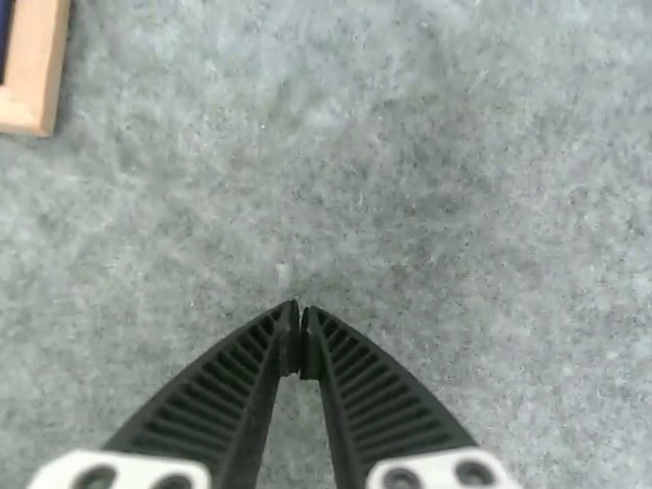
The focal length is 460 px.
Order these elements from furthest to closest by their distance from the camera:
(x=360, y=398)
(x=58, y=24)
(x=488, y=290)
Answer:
1. (x=488, y=290)
2. (x=58, y=24)
3. (x=360, y=398)

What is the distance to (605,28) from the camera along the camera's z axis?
0.602ft

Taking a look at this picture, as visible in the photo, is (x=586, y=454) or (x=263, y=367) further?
(x=586, y=454)

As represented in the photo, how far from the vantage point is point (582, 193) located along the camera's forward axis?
0.567 feet

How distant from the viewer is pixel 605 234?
0.174 metres

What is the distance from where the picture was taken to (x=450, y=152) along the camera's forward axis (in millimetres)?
159

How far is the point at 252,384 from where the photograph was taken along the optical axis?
96 millimetres

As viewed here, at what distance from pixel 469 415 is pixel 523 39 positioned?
0.137 metres

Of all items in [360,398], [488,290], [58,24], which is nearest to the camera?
[360,398]

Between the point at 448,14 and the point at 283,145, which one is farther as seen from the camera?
the point at 448,14

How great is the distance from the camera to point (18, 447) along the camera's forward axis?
0.118 m

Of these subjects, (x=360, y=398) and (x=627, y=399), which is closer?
(x=360, y=398)

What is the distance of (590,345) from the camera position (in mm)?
168

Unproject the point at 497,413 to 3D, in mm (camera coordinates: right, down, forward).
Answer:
(54, 57, 156)

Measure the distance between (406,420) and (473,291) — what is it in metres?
0.081

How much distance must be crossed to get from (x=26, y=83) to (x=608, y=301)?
19.9 centimetres

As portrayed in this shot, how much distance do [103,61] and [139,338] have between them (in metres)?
0.080

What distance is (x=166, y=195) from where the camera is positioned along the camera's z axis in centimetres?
13.3

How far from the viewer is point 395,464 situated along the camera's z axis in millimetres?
74

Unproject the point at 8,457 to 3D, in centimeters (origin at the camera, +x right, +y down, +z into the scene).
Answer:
(-8.4, 5.5, 11.7)

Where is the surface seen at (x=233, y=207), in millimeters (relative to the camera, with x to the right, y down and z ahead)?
(-31, -11, 138)

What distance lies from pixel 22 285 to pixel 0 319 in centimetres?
1.0

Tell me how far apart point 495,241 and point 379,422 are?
9.6cm
